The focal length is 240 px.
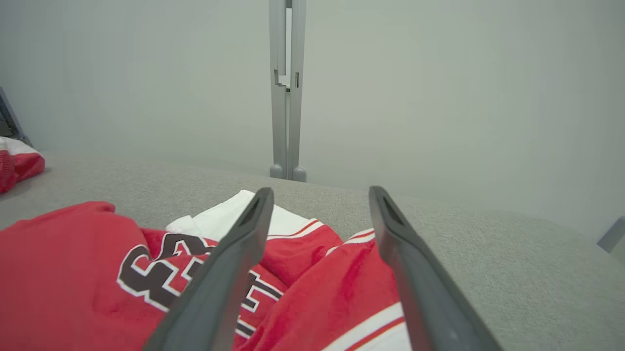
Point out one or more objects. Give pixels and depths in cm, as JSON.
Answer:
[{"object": "grey metal post", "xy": [287, 97], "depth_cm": 63.3}]

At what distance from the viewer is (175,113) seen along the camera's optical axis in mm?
701

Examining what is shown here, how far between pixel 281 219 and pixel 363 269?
140 millimetres

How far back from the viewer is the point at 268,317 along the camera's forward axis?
6.58 inches

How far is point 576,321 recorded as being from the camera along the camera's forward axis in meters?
0.217

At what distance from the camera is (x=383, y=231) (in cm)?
8.5

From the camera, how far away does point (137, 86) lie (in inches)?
26.78

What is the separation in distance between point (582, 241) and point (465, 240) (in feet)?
0.666

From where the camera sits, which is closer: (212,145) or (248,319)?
(248,319)

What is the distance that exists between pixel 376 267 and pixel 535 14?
2.071 feet

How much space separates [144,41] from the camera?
2.023ft

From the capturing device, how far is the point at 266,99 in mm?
639

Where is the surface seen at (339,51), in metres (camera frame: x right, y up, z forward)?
(0.063, 0.287, 0.556)

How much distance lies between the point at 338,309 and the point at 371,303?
0.080 feet

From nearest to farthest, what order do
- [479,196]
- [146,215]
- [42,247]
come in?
[42,247] < [146,215] < [479,196]

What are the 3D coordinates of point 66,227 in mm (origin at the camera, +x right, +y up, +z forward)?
(-228, -49, 214)

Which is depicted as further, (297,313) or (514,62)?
(514,62)

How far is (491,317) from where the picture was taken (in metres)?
0.215
